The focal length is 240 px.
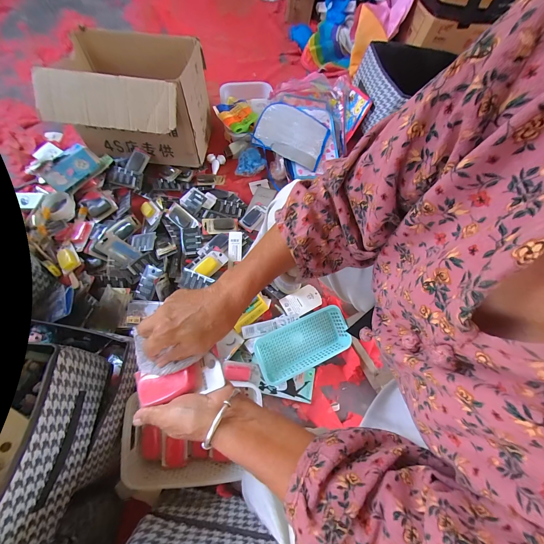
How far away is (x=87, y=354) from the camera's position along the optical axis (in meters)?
0.448

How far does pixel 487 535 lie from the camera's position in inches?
5.96

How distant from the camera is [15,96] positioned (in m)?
1.015

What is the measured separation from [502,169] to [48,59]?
66.56 inches

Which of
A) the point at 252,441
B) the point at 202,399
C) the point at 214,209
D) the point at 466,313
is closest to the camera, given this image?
the point at 466,313

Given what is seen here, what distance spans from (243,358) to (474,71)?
68.1 cm

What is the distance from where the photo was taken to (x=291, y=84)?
1018mm

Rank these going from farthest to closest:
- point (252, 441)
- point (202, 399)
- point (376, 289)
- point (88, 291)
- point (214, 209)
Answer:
point (214, 209)
point (88, 291)
point (376, 289)
point (202, 399)
point (252, 441)

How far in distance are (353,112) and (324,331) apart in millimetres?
845

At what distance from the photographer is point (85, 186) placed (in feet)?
2.664

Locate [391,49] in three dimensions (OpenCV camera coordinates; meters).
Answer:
(0.446, -0.835, 0.916)

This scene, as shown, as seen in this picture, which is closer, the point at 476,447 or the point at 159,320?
the point at 476,447

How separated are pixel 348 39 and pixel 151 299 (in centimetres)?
148.1

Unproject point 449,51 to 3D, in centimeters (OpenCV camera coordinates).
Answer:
(72.0, -89.7, 99.4)

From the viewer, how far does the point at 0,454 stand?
38.4 cm

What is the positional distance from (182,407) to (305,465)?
132 mm

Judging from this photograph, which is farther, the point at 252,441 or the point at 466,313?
the point at 252,441

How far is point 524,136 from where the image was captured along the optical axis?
5.25 inches

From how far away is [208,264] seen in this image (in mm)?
699

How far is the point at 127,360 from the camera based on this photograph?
0.533 m

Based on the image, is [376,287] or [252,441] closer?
[252,441]

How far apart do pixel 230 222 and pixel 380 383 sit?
63.6 centimetres

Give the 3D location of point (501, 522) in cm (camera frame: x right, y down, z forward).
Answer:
(14.9, 16.3, 15.9)
